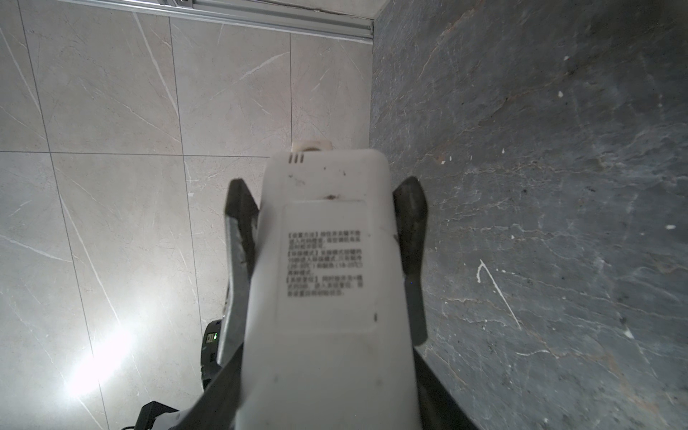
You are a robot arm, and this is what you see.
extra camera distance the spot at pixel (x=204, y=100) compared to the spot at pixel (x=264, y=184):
45.1 centimetres
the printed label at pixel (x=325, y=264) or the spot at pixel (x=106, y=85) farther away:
the spot at pixel (x=106, y=85)
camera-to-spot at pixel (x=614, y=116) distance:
16.1 centimetres
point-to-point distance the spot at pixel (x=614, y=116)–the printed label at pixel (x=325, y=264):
22.3 centimetres
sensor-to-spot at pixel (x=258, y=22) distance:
53.1 centimetres
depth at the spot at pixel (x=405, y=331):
7.4 centimetres
